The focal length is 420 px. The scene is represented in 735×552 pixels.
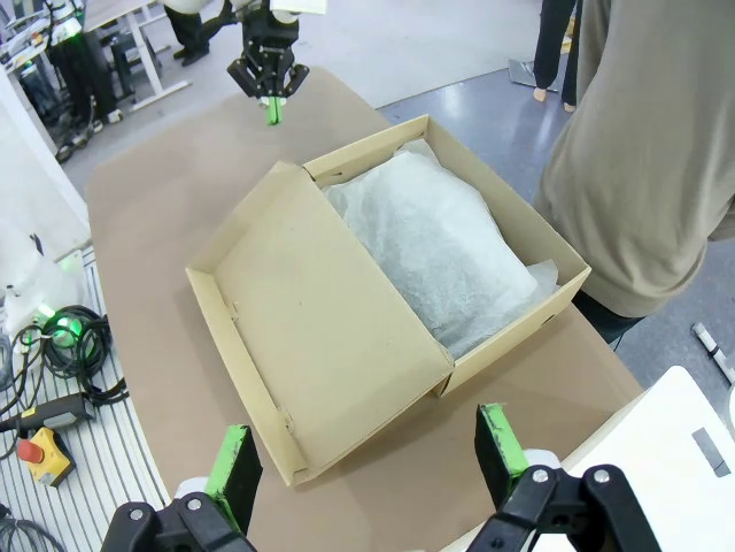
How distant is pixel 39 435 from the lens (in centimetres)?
51.9

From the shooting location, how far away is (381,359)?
41.1 centimetres

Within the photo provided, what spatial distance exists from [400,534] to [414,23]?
2.82 m

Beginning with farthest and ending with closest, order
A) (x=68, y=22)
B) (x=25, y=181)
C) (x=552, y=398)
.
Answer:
(x=68, y=22), (x=25, y=181), (x=552, y=398)

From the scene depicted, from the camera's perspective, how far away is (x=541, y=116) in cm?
180.5

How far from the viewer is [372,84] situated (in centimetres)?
201.3

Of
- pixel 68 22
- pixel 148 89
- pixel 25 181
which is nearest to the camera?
pixel 25 181

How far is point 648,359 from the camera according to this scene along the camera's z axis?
1.13 meters

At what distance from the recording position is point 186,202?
28.21 inches

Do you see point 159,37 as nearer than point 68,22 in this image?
No

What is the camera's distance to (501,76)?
6.576ft

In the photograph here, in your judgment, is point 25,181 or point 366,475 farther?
point 25,181

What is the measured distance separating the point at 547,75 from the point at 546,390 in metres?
1.89

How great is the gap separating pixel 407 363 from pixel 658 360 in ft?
3.88

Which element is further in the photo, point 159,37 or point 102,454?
point 159,37

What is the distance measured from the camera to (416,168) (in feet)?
1.71

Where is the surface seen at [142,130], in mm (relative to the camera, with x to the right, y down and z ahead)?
(-1254, -908, 2065)

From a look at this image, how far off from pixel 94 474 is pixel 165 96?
237.8 centimetres

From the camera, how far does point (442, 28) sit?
7.476 feet

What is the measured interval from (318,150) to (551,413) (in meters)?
0.56

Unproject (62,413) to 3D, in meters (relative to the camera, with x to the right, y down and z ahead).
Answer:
(-0.493, 0.205, 0.546)

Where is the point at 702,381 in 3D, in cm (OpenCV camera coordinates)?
(112.8, 30.5, 103.3)

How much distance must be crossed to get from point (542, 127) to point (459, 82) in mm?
530
